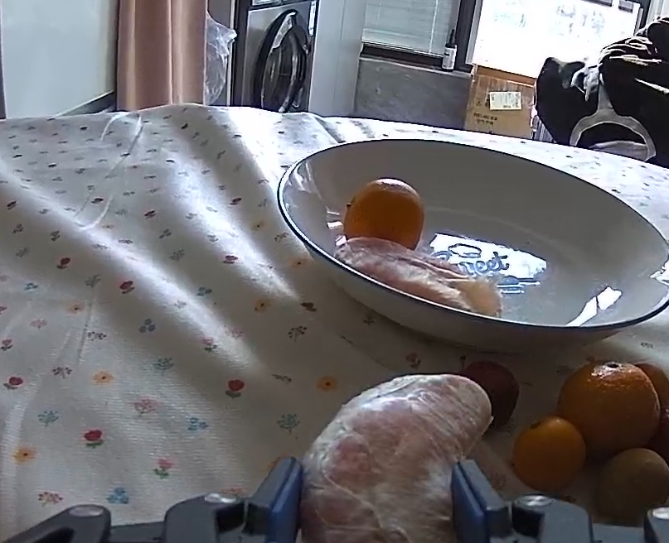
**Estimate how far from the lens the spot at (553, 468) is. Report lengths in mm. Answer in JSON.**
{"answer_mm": 189}

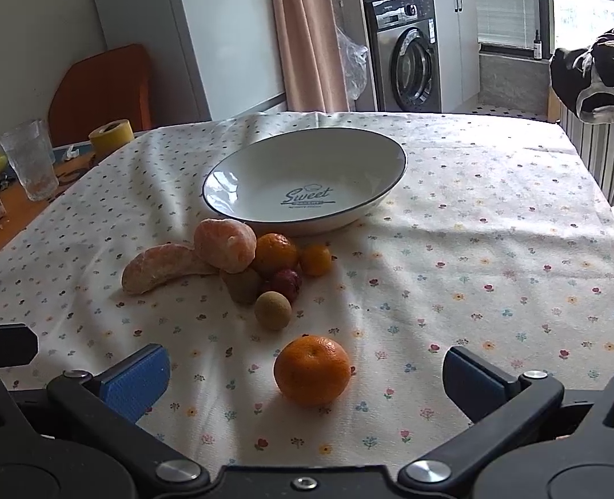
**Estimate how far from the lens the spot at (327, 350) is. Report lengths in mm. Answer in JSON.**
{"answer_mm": 236}

